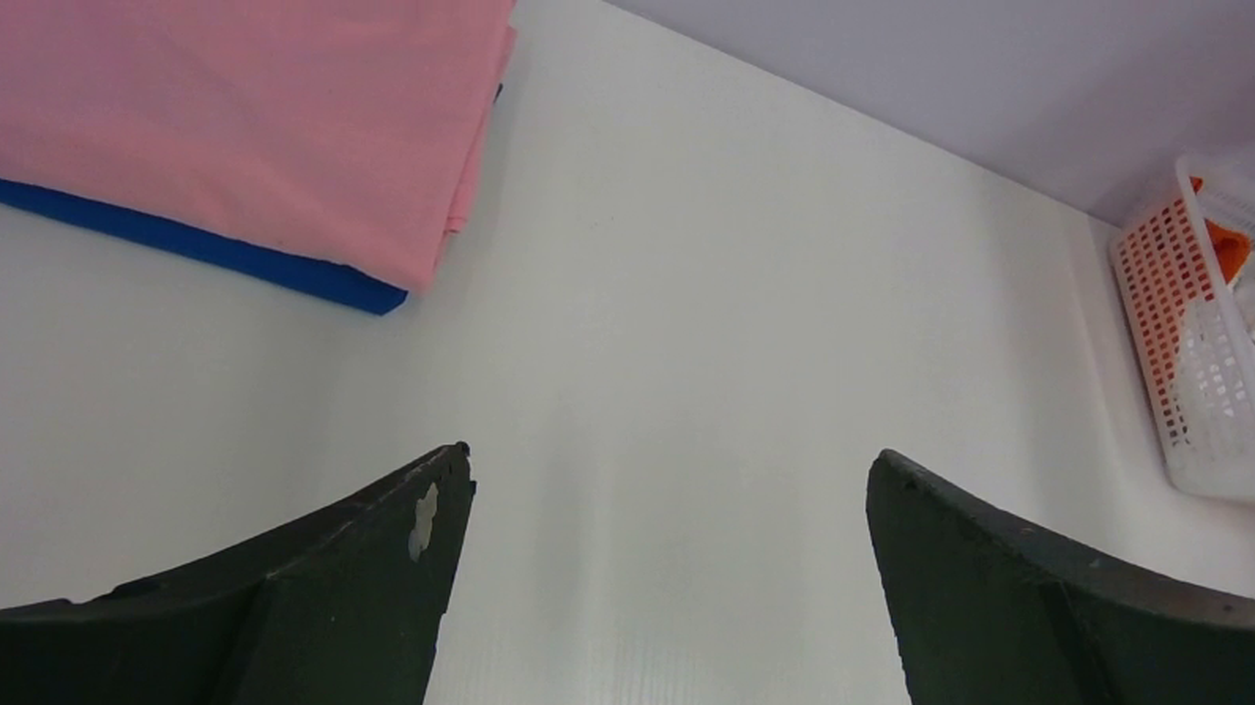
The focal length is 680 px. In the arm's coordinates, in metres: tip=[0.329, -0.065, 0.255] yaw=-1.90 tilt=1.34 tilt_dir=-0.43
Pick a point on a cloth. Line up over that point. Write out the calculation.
Cloth: pixel (273, 122)
Spot straight below the gripper: (470, 602)
Error right in the picture ≈ -0.134 m
Error up in the picture ≈ 0.213 m
Picture right, in the arm's axes = (cos(yaw), sin(yaw)) = (cos(-1.90), sin(-1.90)) = (-0.323, -0.946)
Picture up, in the arm's axes = (-sin(yaw), cos(yaw)) = (0.946, -0.323)
Move = error right × picture right + error up × picture up = -0.134 × (-0.323, -0.946) + 0.213 × (0.946, -0.323) = (0.245, 0.058) m
Target = tip + move = (0.329, -0.065) + (0.245, 0.058) = (0.574, -0.007) m
Distance to move = √(0.245² + 0.058²) = 0.252 m
Lined up before moving (within 0.02 m)? 0.252 ≥ 0.02, so no
